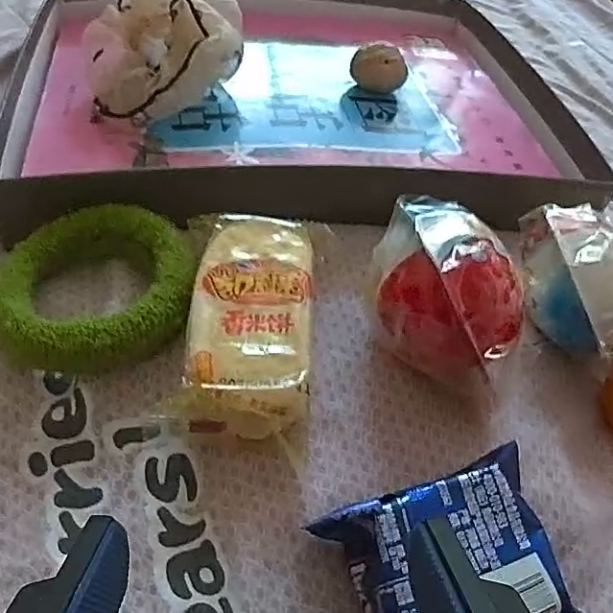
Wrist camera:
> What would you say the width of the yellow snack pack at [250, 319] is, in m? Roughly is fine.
0.04
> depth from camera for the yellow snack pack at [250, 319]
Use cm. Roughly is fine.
18
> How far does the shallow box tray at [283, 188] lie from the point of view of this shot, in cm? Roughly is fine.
23
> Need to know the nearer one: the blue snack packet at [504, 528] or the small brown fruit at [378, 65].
blue snack packet
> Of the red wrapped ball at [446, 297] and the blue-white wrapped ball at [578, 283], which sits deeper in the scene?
blue-white wrapped ball
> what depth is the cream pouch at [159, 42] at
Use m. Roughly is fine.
0.23
